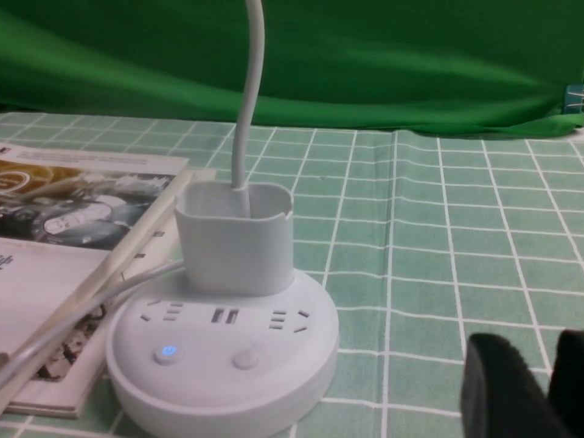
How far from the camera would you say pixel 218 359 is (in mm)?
302

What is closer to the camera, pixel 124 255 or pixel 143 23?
pixel 124 255

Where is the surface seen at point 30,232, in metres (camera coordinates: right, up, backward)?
(-0.185, -0.010, -0.406)

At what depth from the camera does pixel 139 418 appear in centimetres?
29.2

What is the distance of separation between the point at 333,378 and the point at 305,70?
16.96 inches

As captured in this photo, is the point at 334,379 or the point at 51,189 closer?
the point at 334,379

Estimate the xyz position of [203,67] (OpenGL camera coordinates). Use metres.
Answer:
(-0.105, 0.181, -0.675)

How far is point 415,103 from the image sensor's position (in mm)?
663

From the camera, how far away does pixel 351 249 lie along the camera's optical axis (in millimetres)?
444

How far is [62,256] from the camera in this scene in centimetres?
37.9

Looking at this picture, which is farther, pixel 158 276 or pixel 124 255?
pixel 124 255

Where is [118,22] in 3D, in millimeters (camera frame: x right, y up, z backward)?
(-199, 226, -660)

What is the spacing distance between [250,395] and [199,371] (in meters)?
0.031

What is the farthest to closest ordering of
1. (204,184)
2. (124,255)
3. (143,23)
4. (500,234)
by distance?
(143,23), (500,234), (124,255), (204,184)

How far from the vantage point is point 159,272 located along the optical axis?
0.391m

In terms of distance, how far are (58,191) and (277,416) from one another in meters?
0.276

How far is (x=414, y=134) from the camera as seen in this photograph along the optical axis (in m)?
0.646

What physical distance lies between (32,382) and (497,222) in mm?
373

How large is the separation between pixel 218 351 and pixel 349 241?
181mm

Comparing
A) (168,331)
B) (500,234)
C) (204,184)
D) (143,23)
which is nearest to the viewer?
(168,331)

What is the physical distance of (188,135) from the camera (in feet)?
2.126

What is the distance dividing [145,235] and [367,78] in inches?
14.05

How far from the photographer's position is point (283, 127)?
0.667 metres
